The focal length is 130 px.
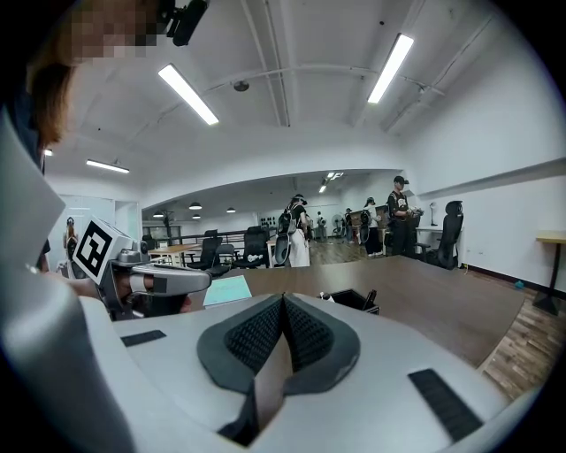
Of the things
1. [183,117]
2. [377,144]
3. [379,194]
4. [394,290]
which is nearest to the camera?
[394,290]

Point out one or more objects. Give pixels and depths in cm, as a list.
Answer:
- holder (351, 303): 25.9 cm

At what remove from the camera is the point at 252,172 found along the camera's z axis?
290.8 centimetres

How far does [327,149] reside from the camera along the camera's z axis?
272.0 cm

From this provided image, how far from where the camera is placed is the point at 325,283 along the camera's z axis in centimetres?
57.5

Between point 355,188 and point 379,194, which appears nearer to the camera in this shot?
point 379,194

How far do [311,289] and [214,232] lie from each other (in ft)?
9.629

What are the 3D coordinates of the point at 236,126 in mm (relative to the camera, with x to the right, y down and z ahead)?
(-1134, -2462, 2732)

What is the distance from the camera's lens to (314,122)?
8.805ft

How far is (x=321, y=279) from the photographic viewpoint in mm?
627

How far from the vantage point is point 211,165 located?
9.779 ft

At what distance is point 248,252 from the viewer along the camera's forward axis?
2.582 meters

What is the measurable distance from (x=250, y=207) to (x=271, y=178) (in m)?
2.186

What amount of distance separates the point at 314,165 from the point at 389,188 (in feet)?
8.331

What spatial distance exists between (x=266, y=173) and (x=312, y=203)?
2860 mm

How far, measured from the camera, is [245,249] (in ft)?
8.708

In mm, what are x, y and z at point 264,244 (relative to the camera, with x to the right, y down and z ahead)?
(-363, 368, 2666)

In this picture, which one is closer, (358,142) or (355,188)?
(358,142)
